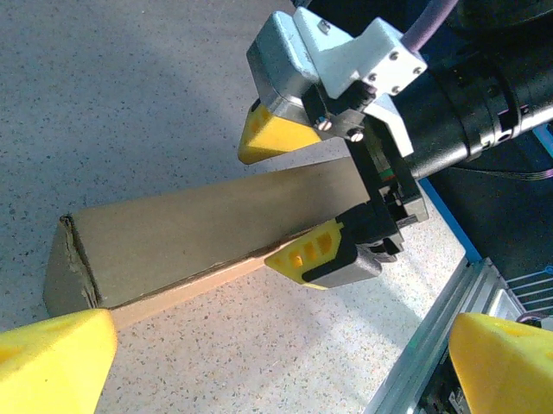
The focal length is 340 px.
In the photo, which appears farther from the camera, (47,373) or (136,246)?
(136,246)

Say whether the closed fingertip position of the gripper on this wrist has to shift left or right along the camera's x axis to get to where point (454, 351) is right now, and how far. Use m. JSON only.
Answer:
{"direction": "right", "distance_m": 0.047}

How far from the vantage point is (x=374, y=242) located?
0.16m

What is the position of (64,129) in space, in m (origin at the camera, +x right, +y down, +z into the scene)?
(-0.214, -0.078, 0.336)

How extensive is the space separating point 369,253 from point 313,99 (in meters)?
0.09

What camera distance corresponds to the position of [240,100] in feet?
1.66

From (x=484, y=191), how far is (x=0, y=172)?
30.46 inches

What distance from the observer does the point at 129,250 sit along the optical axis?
0.514ft

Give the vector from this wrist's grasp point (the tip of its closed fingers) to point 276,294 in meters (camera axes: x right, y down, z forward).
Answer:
(-0.001, 0.067, 0.294)

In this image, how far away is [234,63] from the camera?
0.54 metres

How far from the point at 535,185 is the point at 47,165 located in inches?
30.17

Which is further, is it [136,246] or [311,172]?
[311,172]

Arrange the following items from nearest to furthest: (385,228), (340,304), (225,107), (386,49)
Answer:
(386,49)
(385,228)
(340,304)
(225,107)

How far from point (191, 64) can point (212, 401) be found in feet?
1.40

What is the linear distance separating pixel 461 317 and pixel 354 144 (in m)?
0.10

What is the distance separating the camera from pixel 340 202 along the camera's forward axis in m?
0.26

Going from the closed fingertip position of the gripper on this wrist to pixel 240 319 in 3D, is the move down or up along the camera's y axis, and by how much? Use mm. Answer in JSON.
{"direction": "down", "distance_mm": 84}

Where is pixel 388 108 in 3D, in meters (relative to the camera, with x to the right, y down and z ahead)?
(0.052, -0.045, 0.155)

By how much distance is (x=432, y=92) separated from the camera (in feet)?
0.57

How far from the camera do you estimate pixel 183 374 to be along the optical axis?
0.30m

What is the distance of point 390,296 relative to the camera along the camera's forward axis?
0.49m

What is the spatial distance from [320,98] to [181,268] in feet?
0.34

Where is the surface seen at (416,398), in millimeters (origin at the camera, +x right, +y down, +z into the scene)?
(182, 248, 431)

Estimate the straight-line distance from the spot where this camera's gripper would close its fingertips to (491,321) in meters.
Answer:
0.05

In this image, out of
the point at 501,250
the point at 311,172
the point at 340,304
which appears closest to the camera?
the point at 311,172

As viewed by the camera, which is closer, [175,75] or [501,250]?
[175,75]

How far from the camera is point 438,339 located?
1.671 feet
